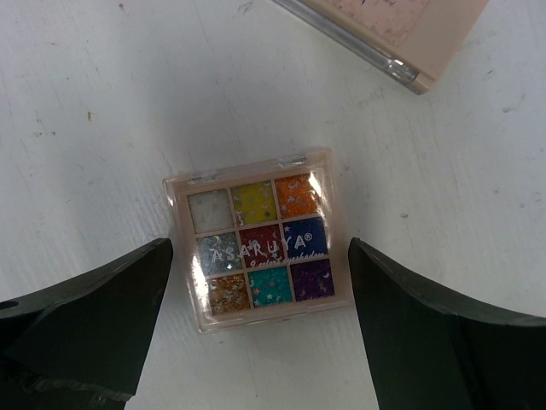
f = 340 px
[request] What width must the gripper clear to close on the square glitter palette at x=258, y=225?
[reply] 7.3cm
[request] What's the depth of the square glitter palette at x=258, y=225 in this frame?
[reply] 14.5cm
